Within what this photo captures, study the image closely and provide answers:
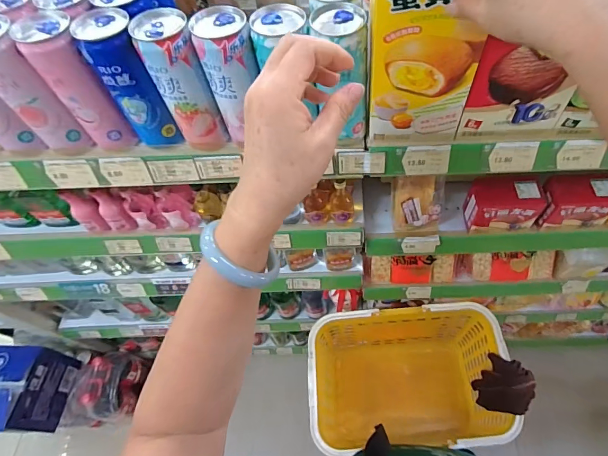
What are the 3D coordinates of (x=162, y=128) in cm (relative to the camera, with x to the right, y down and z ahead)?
(-16.4, -11.9, 47.6)

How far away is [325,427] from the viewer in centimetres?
98.5

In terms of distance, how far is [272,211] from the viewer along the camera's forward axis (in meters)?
0.265

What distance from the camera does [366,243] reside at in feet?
2.214

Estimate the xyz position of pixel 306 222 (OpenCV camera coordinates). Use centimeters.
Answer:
(1.0, -0.9, 65.4)

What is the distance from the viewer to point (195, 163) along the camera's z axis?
500 millimetres

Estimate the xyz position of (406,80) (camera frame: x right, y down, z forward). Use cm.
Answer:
(10.8, -15.2, 37.9)

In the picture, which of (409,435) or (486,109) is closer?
(486,109)

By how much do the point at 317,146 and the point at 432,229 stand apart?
45.1cm

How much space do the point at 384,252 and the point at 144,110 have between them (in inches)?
17.13

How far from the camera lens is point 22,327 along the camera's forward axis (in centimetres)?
128.7

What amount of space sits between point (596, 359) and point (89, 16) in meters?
1.737

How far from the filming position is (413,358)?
1003 mm

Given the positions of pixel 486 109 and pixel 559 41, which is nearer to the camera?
pixel 559 41

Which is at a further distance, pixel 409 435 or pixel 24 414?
pixel 24 414

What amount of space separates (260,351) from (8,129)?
1.105 m

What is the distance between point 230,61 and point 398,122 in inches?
7.50

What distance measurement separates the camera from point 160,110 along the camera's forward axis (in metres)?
0.458

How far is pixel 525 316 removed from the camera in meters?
1.012

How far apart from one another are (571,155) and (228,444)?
137.8 centimetres

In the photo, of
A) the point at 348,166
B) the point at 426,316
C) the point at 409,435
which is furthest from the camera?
the point at 409,435

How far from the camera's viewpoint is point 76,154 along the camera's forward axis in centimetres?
52.3

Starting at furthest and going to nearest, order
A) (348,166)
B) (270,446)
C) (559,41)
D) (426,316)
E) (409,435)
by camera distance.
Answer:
1. (270,446)
2. (409,435)
3. (426,316)
4. (348,166)
5. (559,41)
